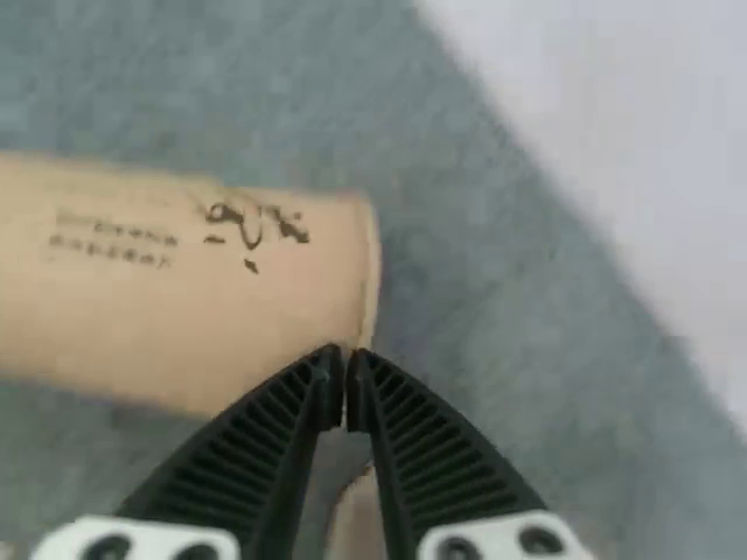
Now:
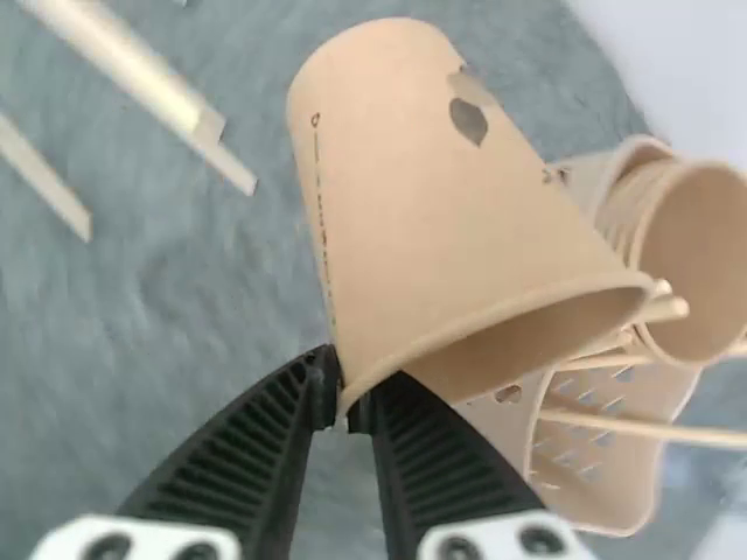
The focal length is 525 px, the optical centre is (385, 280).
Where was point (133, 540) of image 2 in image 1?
on the gripper
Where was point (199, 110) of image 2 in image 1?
out of view
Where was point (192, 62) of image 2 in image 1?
out of view
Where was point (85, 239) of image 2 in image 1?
out of view
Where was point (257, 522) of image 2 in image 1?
on the gripper
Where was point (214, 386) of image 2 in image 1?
out of view
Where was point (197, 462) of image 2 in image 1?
on the gripper
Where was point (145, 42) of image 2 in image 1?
out of view
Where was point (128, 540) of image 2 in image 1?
on the gripper
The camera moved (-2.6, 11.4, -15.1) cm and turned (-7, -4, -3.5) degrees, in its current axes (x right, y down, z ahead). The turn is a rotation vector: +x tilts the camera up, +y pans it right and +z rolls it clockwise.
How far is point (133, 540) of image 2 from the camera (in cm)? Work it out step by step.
Same point in image 1: it moves with the camera, so can't triangulate
Depth by eye: about 7.0 cm
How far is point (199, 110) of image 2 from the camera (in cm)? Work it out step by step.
Same point in image 1: out of view, so can't triangulate
Depth by eye: about 27.9 cm
